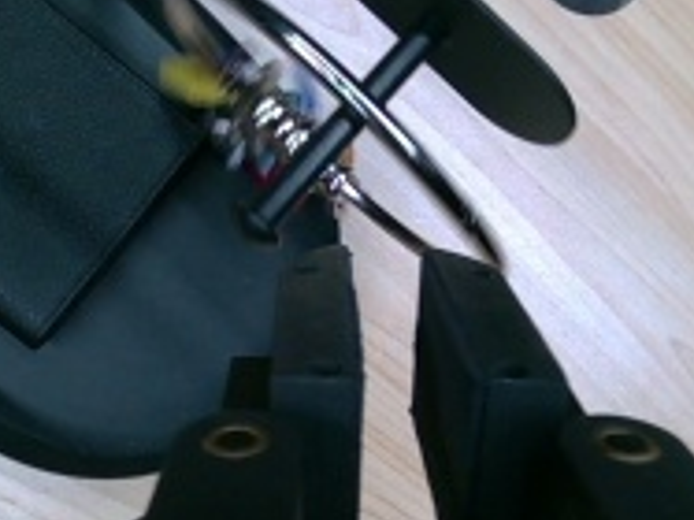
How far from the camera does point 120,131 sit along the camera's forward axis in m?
0.289

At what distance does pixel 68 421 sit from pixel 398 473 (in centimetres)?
12.4

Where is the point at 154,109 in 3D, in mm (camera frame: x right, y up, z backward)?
(-70, 54, -291)

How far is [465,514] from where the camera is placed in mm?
82

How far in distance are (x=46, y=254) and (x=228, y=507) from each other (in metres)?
0.242

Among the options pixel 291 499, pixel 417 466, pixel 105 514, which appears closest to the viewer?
pixel 291 499

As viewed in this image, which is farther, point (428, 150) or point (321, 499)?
point (428, 150)

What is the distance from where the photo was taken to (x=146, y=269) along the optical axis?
0.950ft

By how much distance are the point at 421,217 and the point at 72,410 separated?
147mm

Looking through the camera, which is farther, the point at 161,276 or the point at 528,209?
the point at 528,209

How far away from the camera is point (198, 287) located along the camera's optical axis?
0.292 m

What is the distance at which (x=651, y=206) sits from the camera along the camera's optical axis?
1.070 feet

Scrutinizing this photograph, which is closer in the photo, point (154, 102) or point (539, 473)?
point (539, 473)

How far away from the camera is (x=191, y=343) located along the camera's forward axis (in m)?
0.291

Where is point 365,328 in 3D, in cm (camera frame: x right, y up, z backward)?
(0.7, -2.6, -30.5)

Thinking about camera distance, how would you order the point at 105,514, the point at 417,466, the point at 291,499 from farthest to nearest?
the point at 417,466 > the point at 105,514 > the point at 291,499

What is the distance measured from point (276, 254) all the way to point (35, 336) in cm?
9.0

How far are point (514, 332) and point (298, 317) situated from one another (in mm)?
24

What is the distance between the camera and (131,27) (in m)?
0.291

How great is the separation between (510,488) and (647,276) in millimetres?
265

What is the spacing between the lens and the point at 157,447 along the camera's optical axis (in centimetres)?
28.9

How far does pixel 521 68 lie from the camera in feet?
0.381

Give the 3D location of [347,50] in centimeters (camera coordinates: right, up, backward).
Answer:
(0.0, 7.9, -30.8)
